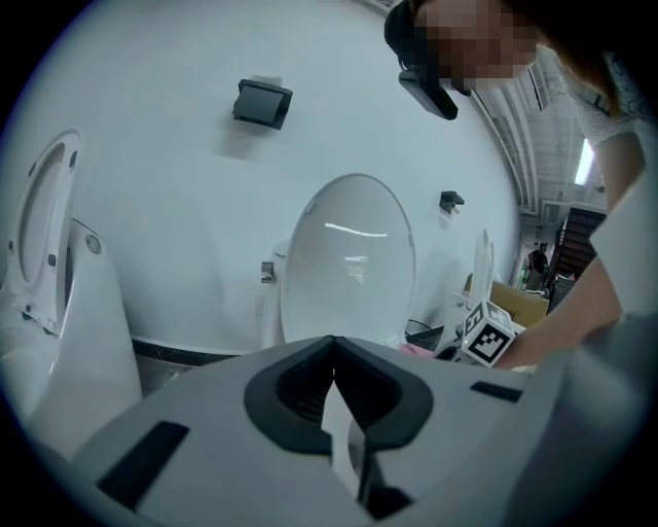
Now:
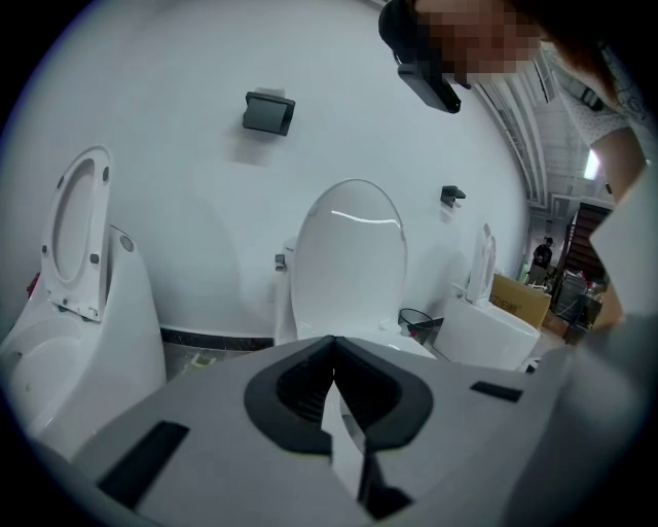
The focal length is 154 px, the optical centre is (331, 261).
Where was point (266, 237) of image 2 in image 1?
[254, 241]
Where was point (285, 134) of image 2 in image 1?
[279, 127]
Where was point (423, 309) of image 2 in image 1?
[421, 318]
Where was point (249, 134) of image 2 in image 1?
[240, 126]
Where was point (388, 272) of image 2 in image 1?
[395, 282]
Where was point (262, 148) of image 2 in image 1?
[254, 142]
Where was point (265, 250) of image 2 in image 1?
[253, 257]
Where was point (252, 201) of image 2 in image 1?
[239, 200]
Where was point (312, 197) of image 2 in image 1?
[306, 197]
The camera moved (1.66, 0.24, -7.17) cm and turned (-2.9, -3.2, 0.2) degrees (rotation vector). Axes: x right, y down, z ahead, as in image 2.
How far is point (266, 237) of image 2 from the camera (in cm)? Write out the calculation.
Same point in image 1: (254, 241)
Lens distortion: small
Corrected for the turn = (254, 241) rotated by (2.9, 3.2, -0.2) degrees = (264, 234)
Parallax in y = 234 − 237 = -3 px, too small to triangulate
Depth ≈ 58.3 cm
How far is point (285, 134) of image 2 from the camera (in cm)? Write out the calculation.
Same point in image 1: (279, 127)
Lens distortion: too large to triangulate
Depth ≈ 48.8 cm
